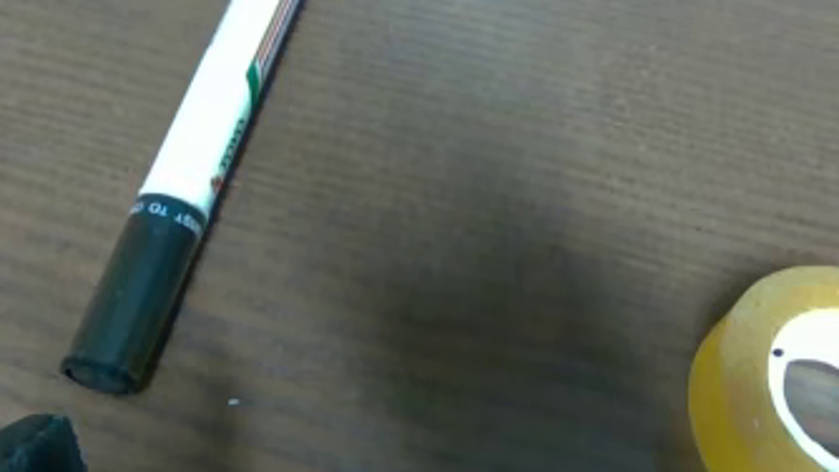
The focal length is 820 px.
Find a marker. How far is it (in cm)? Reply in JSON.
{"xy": [124, 330], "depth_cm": 15.8}
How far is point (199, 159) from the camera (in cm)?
18.0
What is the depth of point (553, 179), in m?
0.198
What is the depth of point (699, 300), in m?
0.184
